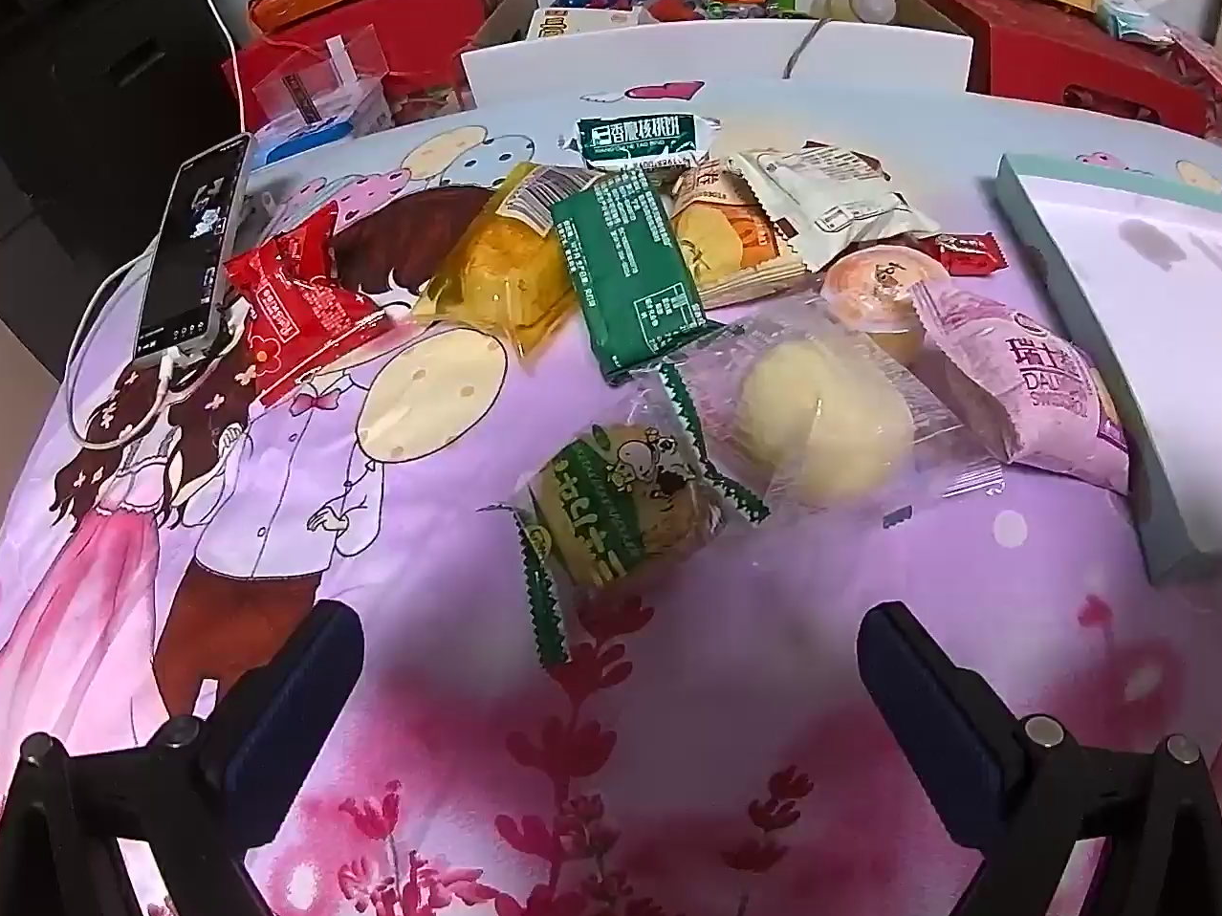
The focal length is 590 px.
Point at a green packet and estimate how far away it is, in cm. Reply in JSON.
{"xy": [633, 283], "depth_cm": 19.8}
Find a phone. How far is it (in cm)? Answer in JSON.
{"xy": [181, 305], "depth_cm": 27.7}
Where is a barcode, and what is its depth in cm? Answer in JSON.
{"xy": [548, 185], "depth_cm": 22.2}
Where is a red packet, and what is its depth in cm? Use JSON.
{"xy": [303, 322], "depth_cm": 23.4}
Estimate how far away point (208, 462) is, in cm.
22.9
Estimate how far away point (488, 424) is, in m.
0.215
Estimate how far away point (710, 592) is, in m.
0.169
